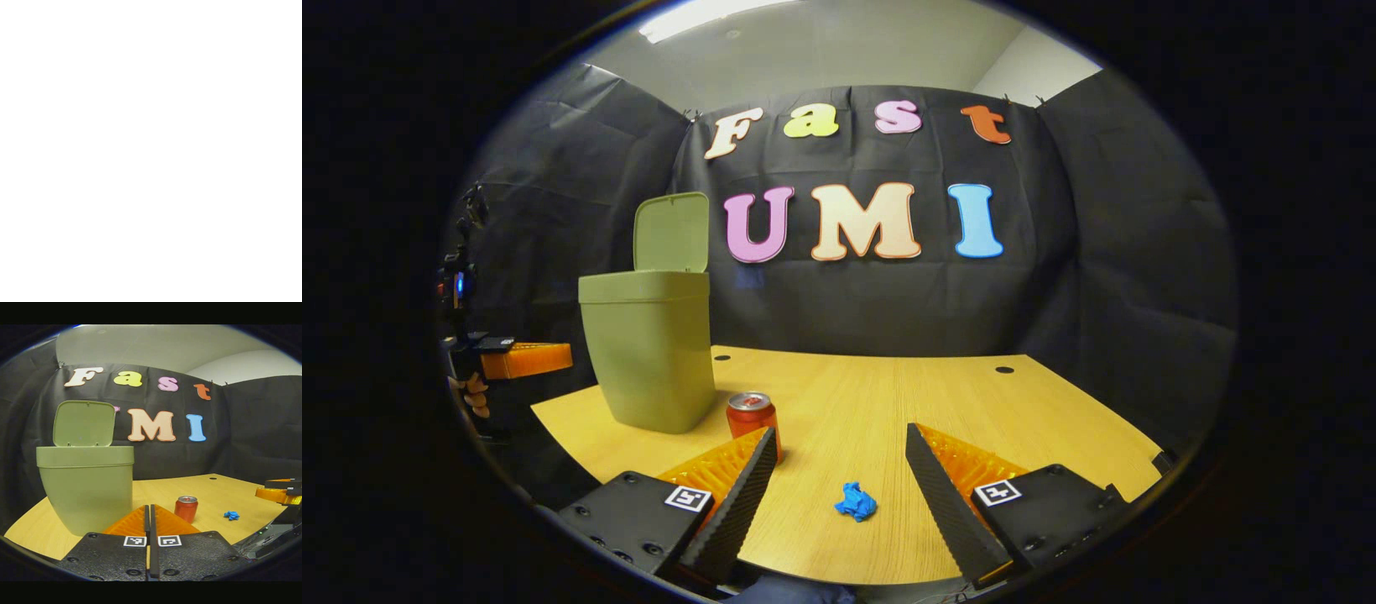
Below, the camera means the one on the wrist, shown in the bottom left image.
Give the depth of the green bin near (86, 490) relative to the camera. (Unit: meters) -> 0.213 m
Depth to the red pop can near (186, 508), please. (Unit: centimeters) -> 30.8 cm
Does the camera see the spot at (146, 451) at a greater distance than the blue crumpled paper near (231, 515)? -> Yes
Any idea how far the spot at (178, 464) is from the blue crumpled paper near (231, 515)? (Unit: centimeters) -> 65.2 cm
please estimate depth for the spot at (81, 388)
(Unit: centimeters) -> 77.8 cm
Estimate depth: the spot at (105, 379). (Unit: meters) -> 0.829 m
